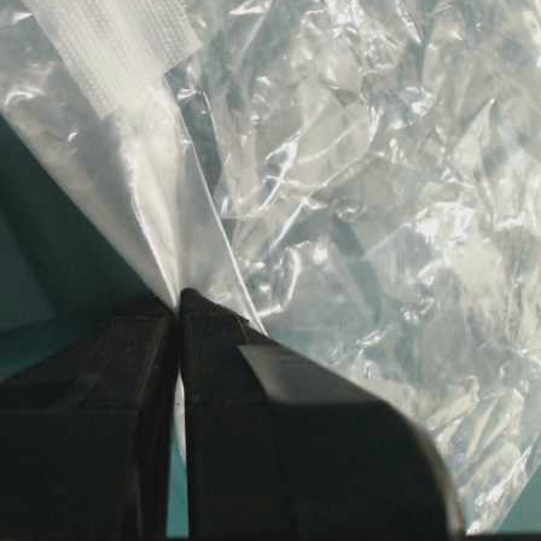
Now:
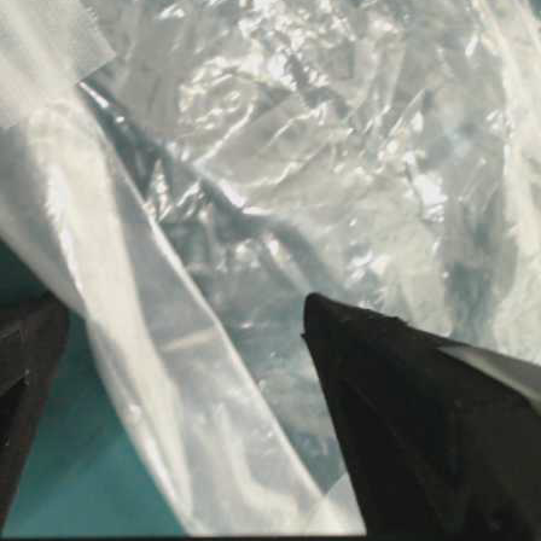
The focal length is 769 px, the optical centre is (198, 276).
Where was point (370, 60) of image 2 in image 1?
[438, 67]
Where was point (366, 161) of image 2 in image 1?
[429, 165]
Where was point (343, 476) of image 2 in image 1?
hidden
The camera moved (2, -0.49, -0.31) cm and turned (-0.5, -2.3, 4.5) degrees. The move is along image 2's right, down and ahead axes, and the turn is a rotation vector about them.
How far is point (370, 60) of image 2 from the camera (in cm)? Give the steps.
Same point in image 1: (438, 67)
Lens distortion: small
Without the rotation = (438, 67) rotated by (0.5, 2.3, -4.5) degrees = (455, 37)
Disparity in x = 455 − 370 = 85 px
Pixels from centre = 455 − 198 = 257 px
Depth = (focal length × move right − pixels from centre × move ahead) ÷ disparity = (769 × 2 − 257 × (-0.31)) ÷ 85 = (1538 − (-79.67)) ÷ 85 = 1617.67 ÷ 85 = 19.0 cm
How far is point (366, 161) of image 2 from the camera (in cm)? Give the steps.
Same point in image 1: (429, 165)
Lens distortion: small
Without the rotation = (429, 165) rotated by (0.5, 2.3, -4.5) degrees = (454, 137)
Disparity in x = 454 − 366 = 88 px
Pixels from centre = 454 − 198 = 256 px
Depth = (focal length × move right − pixels from centre × move ahead) ÷ disparity = (769 × 2 − 256 × (-0.31)) ÷ 88 = (1538 − (-79.36)) ÷ 88 = 1617.36 ÷ 88 = 18.4 cm
